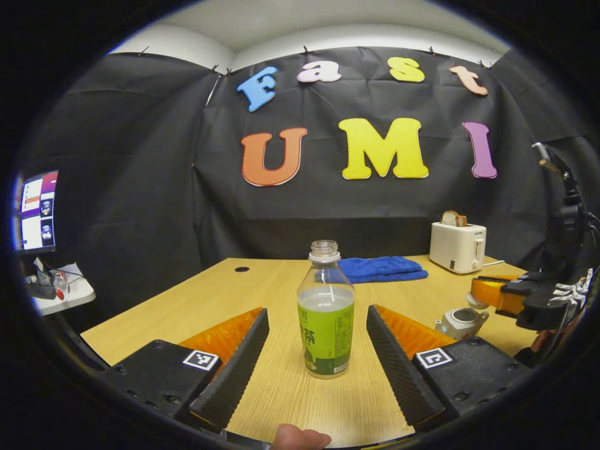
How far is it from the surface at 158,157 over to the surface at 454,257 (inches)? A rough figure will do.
48 inches

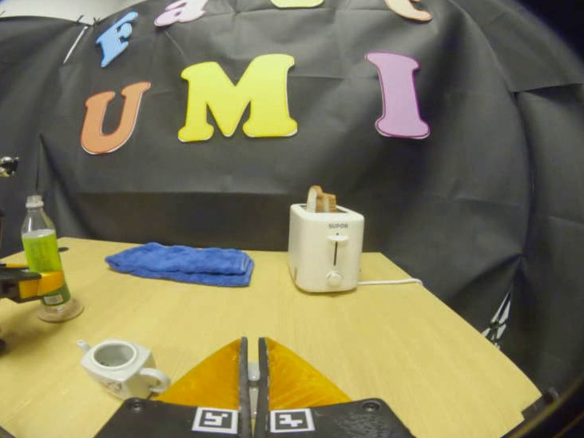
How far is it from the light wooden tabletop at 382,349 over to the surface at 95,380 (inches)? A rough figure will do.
13 inches

